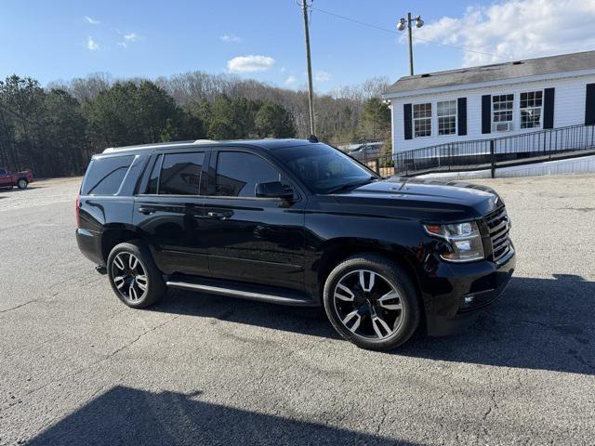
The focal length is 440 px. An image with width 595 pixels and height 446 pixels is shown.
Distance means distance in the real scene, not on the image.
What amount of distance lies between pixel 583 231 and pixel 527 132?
12.2 meters

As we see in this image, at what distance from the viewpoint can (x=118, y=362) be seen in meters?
3.94

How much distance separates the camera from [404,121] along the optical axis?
63.4 ft

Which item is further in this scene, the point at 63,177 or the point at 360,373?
the point at 63,177

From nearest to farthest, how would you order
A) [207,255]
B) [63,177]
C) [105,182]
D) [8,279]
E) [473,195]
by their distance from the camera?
[473,195] < [207,255] < [105,182] < [8,279] < [63,177]

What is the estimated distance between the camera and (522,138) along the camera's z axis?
17719mm

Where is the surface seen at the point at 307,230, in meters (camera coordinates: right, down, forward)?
(0.09, 0.07, 3.93)

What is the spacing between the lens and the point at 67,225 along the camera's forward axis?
11.6 m

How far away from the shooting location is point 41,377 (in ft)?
12.3

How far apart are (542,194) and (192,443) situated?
11.0 meters

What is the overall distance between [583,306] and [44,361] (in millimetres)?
5119

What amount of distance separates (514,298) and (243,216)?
2.93 m

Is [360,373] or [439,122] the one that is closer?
[360,373]

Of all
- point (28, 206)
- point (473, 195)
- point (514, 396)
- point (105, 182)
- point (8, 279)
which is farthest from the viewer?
point (28, 206)

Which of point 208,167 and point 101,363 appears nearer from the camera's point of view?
point 101,363

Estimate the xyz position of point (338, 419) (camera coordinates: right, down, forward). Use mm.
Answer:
(272, 1292, 2904)

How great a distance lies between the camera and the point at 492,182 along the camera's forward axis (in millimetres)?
14594

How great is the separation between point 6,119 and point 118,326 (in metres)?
51.0

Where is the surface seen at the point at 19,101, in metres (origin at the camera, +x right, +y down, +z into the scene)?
(-28.61, -12.47, 45.44)

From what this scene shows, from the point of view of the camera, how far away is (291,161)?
171 inches

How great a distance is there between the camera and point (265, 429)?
9.37 feet

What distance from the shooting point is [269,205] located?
416 cm

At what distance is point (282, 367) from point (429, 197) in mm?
1880
